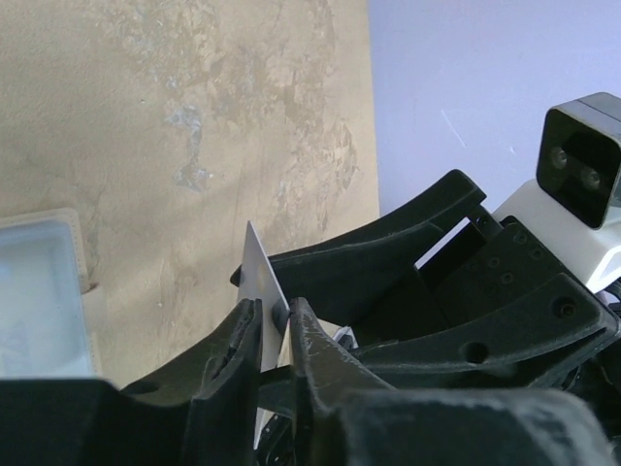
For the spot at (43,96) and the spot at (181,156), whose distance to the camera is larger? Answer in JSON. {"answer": "spot at (181,156)"}
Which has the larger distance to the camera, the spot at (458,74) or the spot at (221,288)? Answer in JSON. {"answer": "spot at (458,74)"}
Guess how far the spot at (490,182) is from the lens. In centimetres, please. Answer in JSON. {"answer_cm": 54.7}
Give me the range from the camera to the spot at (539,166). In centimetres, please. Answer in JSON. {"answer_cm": 19.0}
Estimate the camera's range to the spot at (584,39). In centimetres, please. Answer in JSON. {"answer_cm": 44.8}
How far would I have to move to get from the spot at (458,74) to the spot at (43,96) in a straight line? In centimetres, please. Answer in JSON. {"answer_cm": 46.8}
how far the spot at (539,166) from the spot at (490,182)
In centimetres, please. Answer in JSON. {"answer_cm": 38.2}
